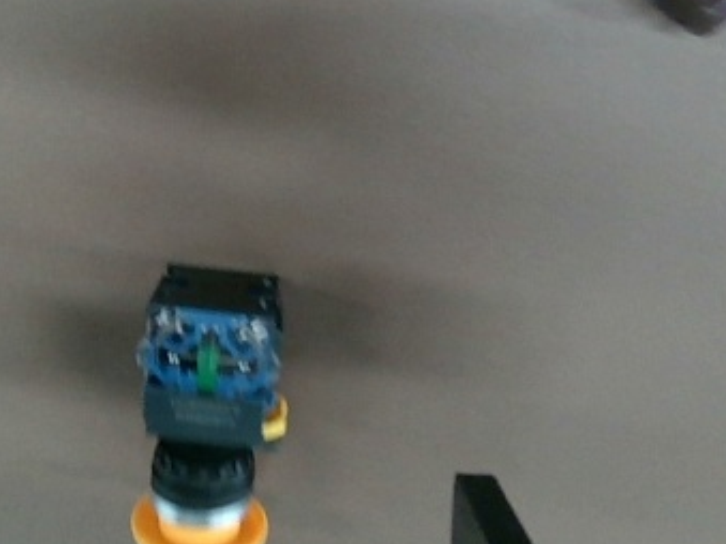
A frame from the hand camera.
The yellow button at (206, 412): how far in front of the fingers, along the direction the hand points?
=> 5.1cm.
